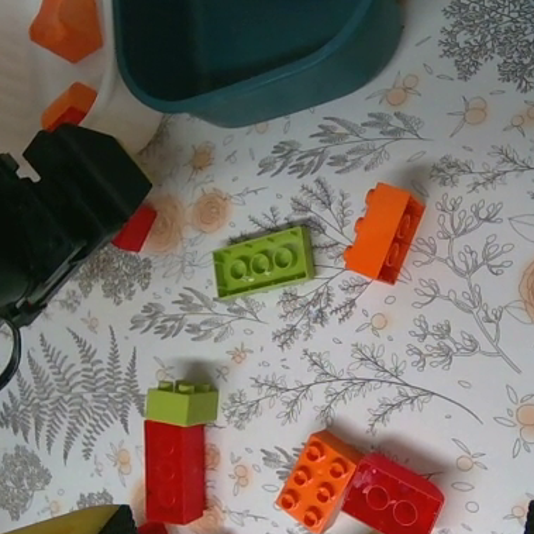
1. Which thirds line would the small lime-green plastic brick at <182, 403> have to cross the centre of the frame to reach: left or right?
Right
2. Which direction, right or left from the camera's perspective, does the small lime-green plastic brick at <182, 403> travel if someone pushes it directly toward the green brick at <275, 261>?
Right
